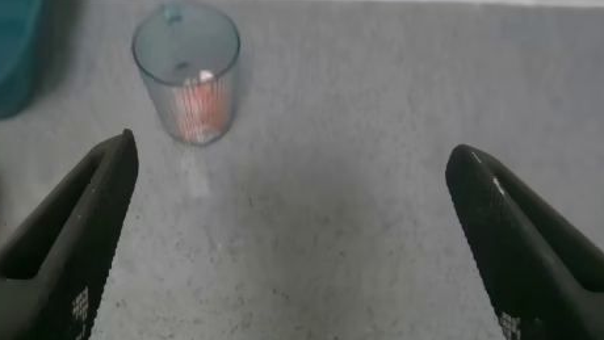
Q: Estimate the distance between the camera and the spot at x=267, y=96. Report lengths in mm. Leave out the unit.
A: 442
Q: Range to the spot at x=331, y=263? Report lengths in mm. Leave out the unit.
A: 376
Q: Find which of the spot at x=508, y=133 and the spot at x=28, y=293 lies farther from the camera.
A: spot at x=508, y=133
